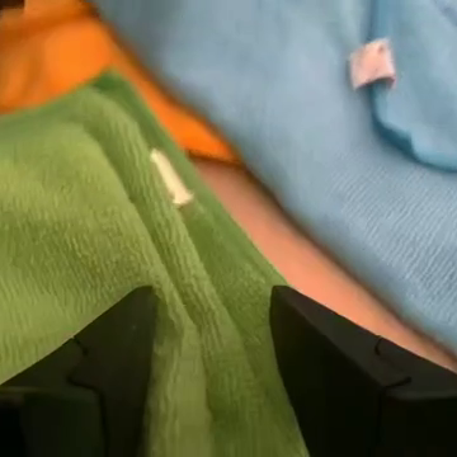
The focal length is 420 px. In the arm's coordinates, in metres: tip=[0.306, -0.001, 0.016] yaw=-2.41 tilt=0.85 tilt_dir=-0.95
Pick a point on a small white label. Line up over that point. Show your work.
Small white label: pixel (370, 59)
Spot straight below the gripper: (218, 309)
Gap right in the picture ≈ 0.075 m
Gap up in the picture ≈ 0.119 m
Picture right, in the arm's axes = (cos(yaw), sin(yaw)) = (cos(-2.41), sin(-2.41)) = (-0.744, -0.668)
Picture up, in the arm's axes = (-sin(yaw), cos(yaw)) = (0.668, -0.744)
Move = gap right · picture right + gap up · picture up = 0.075 · (-0.744, -0.668) + 0.119 · (0.668, -0.744) = (0.024, -0.139) m
Goal = tip + move = (0.306, -0.001) + (0.024, -0.139) = (0.330, -0.140) m
Distance to move = √(0.024² + (-0.139)²) = 0.141 m
Lined up before the move (within 0.02 m)? 0.141 ≥ 0.02, so no
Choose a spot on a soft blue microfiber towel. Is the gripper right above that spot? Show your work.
Soft blue microfiber towel: pixel (450, 239)
Spot straight below the gripper: (218, 309)
Gap right in the picture ≈ 0.098 m
Gap up in the picture ≈ 0.037 m
Picture right, in the arm's axes = (cos(yaw), sin(yaw)) = (cos(-2.41), sin(-2.41)) = (-0.744, -0.668)
Picture up, in the arm's axes = (-sin(yaw), cos(yaw)) = (0.668, -0.744)
Move = gap right · picture right + gap up · picture up = 0.098 · (-0.744, -0.668) + 0.037 · (0.668, -0.744) = (-0.048, -0.093) m
Goal = tip + move = (0.306, -0.001) + (-0.048, -0.093) = (0.258, -0.094) m
Distance to move = √((-0.048)² + (-0.093)²) = 0.105 m
Lined up (within 0.02 m)? 0.105 ≥ 0.02, so no
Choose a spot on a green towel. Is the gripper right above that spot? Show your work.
Green towel: pixel (9, 220)
Spot straight below the gripper: (218, 309)
Gap right in the picture ≈ -0.059 m
Gap up in the picture ≈ 0.021 m
Picture right, in the arm's axes = (cos(yaw), sin(yaw)) = (cos(-2.41), sin(-2.41)) = (-0.744, -0.668)
Picture up, in the arm's axes = (-sin(yaw), cos(yaw)) = (0.668, -0.744)
Move = gap right · picture right + gap up · picture up = -0.059 · (-0.744, -0.668) + 0.021 · (0.668, -0.744) = (0.058, 0.024) m
Goal = tip + move = (0.306, -0.001) + (0.058, 0.024) = (0.364, 0.023) m
Distance to move = √(0.058² + 0.024²) = 0.063 m
Lined up (within 0.02 m)? 0.063 ≥ 0.02, so no
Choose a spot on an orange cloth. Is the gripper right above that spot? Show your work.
Orange cloth: pixel (51, 46)
Spot straight below the gripper: (218, 309)
Gap right in the picture ≈ -0.063 m
Gap up in the picture ≈ 0.109 m
Picture right, in the arm's axes = (cos(yaw), sin(yaw)) = (cos(-2.41), sin(-2.41)) = (-0.744, -0.668)
Picture up, in the arm's axes = (-sin(yaw), cos(yaw)) = (0.668, -0.744)
Move = gap right · picture right + gap up · picture up = -0.063 · (-0.744, -0.668) + 0.109 · (0.668, -0.744) = (0.120, -0.039) m
Goal = tip + move = (0.306, -0.001) + (0.120, -0.039) = (0.426, -0.040) m
Distance to move = √(0.120² + (-0.039)²) = 0.126 m
Lined up (within 0.02 m)? 0.126 ≥ 0.02, so no
